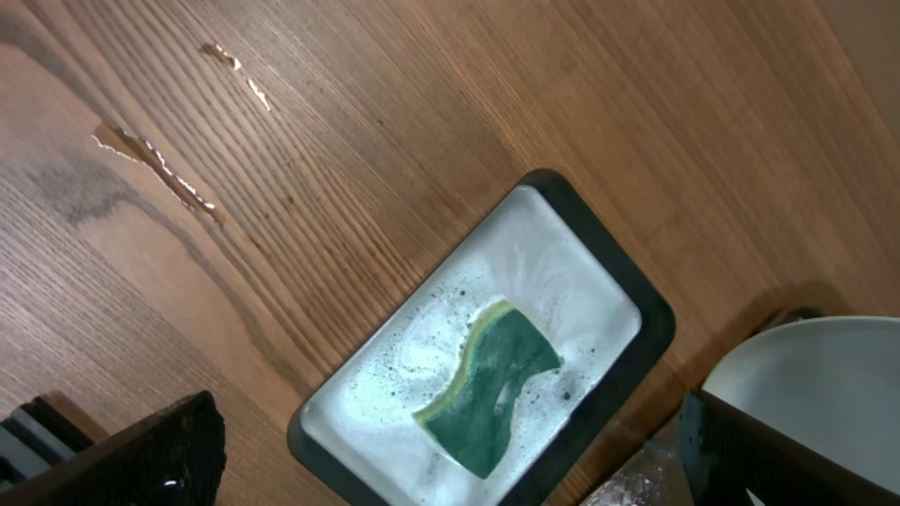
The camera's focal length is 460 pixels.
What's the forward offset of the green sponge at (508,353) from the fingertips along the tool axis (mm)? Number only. 227
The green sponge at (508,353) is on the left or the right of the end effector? right
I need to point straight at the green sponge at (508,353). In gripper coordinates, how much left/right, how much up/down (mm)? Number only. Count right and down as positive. 46, 164
